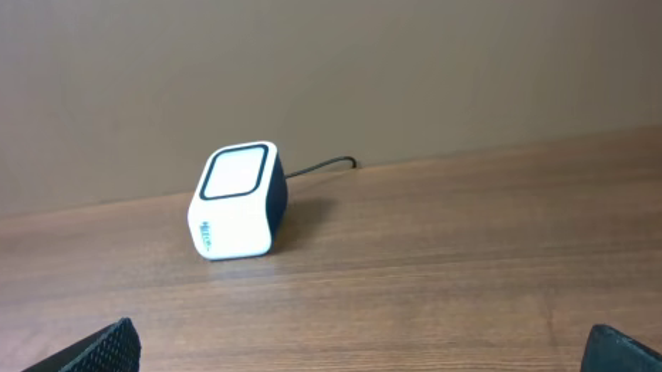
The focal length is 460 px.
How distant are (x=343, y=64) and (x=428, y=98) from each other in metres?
0.118

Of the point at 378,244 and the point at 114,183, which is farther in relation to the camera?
the point at 114,183

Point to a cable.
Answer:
(313, 168)

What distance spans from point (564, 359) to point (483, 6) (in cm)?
39.8

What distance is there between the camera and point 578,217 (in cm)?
42.6

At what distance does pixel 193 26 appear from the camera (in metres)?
0.597

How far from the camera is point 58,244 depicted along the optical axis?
2.163 feet

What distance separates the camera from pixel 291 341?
0.376 m

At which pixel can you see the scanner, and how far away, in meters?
[239,198], 0.496 meters

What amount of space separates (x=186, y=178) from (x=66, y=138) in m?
0.191

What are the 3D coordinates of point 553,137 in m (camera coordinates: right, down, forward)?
(0.290, -0.064, 0.581)

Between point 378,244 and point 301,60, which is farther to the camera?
point 301,60

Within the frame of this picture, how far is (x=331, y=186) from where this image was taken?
619 mm

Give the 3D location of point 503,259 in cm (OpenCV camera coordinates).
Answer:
(15.3, 6.5, 40.1)

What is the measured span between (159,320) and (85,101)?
0.390 meters

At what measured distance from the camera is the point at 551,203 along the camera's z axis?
456 millimetres

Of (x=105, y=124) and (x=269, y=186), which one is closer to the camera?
(x=269, y=186)

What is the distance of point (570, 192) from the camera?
18.35 inches

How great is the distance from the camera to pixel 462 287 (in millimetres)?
382
